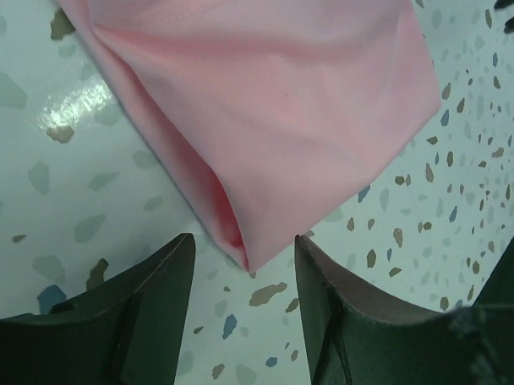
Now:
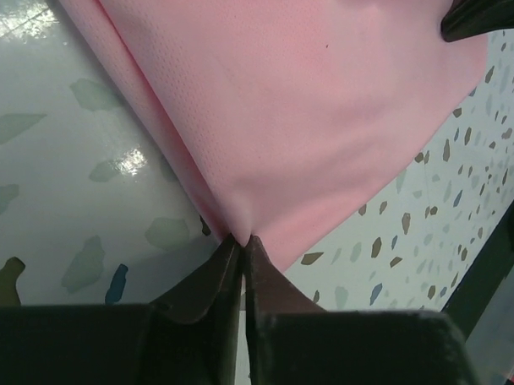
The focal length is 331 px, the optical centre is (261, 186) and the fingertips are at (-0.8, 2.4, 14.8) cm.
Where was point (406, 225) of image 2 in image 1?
[399, 239]
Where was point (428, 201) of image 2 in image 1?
[419, 217]
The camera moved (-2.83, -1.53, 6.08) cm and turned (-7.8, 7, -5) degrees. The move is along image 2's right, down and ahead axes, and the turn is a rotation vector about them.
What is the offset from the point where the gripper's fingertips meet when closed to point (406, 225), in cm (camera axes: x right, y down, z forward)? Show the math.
Match in image 1: (399, 239)
Lens distortion: small
Without the rotation = (399, 239) rotated by (7.8, -7, 5) degrees = (349, 202)
Disparity in x = 349 − 406 = -57 px
Pixels from centre = 349 − 261 = 88 px
Depth = (focal length × move right − pixels from centre × move ahead) ÷ disparity = (331 × (-2.83) − 88 × 6.08) ÷ (-57) = (-936.73 − 535.04) ÷ (-57) = -1471.77 ÷ (-57) = 25.8 cm
Right of the camera = (x − centre x) × depth ÷ focal length = (406 − 261) × 25.8 ÷ 331 = 11.3 cm
Down from the camera = (y − centre y) × depth ÷ focal length = (225 − 186) × 25.8 ÷ 331 = 3.0 cm
From the fingertips = (right, down, depth) − fingertips = (11.3, 3.0, 25.8) − (-0.8, 2.4, 14.8) = (12.1, 0.6, 11.0) cm
Between the fingers? no
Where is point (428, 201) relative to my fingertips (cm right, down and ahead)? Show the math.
Match in image 1: (419, 217)
Lens distortion: small
Without the rotation = (419, 217) rotated by (7.8, -7, 5) degrees = (370, 183)
Disparity in x = 370 − 428 = -58 px
Pixels from centre = 370 − 261 = 109 px
Depth = (focal length × move right − pixels from centre × move ahead) ÷ disparity = (331 × (-2.83) − 109 × 6.08) ÷ (-58) = (-936.73 − 662.72) ÷ (-58) = -1599.45 ÷ (-58) = 27.6 cm
Right of the camera = (x − centre x) × depth ÷ focal length = (428 − 261) × 27.6 ÷ 331 = 13.9 cm
Down from the camera = (y − centre y) × depth ÷ focal length = (201 − 186) × 27.6 ÷ 331 = 1.3 cm
From the fingertips = (right, down, depth) − fingertips = (13.9, 1.3, 27.6) − (-0.8, 2.4, 14.8) = (14.7, -1.1, 12.8) cm
Between the fingers? no
